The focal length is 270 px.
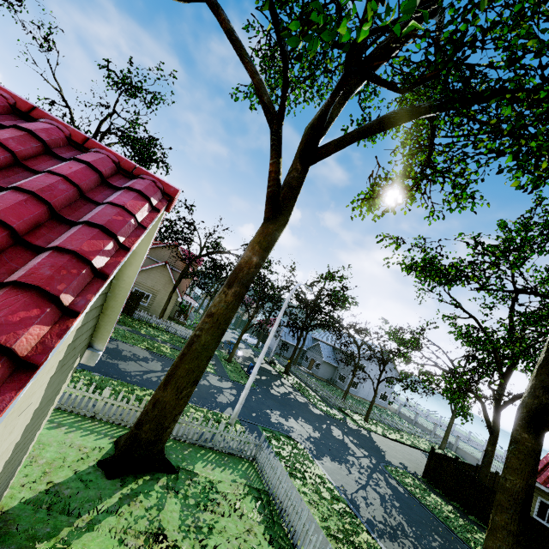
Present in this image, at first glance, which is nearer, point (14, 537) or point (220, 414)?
point (14, 537)

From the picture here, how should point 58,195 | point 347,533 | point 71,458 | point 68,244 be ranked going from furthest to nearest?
point 347,533 → point 71,458 → point 58,195 → point 68,244

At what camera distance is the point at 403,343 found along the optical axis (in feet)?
91.7

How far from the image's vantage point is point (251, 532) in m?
7.86

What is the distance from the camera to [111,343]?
60.0ft

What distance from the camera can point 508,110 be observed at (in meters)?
5.26

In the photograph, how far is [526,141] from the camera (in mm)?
7402

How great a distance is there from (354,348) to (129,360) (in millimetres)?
39327

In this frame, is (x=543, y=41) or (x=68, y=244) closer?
(x=68, y=244)

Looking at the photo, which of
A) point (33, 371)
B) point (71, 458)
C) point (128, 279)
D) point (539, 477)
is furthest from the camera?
point (539, 477)

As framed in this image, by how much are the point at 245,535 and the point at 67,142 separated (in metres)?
9.99

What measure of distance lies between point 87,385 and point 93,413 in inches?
99.8

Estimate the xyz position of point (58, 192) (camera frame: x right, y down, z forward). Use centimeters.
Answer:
(-194, -74, 246)

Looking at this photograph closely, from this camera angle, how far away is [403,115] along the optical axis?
945 centimetres

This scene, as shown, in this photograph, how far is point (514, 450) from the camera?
691 cm

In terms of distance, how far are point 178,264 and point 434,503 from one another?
34174mm

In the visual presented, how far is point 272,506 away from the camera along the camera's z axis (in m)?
9.48

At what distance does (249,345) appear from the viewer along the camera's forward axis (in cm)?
5069

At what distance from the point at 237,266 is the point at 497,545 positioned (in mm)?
9926

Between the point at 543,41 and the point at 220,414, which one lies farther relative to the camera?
the point at 220,414

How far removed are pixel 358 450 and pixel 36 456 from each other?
64.4ft

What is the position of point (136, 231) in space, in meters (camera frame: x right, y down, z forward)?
(-1.41, -0.45, 2.82)

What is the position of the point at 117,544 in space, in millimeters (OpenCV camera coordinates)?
(-3310, 5705, 5805)
